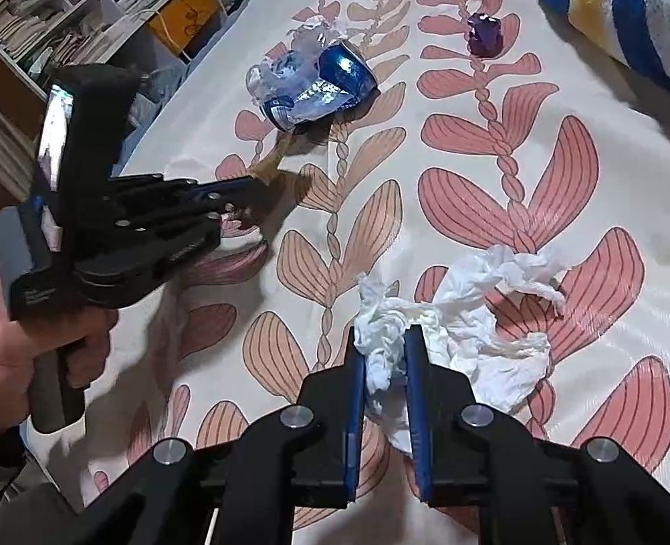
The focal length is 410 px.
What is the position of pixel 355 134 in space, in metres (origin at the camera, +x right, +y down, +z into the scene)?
(0.015, -0.106, 0.308)

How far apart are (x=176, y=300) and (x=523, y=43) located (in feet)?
1.10

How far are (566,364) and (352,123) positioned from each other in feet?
0.83

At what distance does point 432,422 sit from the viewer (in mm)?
81

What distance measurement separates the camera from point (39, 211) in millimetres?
142

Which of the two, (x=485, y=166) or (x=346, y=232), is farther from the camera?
(x=346, y=232)

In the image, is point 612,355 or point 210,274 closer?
point 612,355

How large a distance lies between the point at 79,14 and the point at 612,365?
1.86 m

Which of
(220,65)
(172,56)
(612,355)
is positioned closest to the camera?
(612,355)

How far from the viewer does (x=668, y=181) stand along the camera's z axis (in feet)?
0.43

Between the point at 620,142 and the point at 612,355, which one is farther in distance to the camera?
the point at 620,142

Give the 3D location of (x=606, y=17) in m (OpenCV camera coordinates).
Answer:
(0.155, -0.148, 0.168)

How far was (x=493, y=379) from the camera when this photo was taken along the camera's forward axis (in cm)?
13.1

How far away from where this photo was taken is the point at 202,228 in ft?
0.68

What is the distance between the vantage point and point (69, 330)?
159 mm

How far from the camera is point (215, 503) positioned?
72 mm

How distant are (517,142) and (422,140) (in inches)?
2.66

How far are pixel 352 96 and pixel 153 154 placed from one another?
1.197 ft

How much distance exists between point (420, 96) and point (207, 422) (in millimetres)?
268

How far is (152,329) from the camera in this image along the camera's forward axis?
303 millimetres

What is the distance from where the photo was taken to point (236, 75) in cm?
54.6

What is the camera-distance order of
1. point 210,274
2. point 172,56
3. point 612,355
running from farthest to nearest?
point 172,56, point 210,274, point 612,355

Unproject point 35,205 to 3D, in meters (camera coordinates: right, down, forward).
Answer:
(-0.131, -0.025, 0.143)
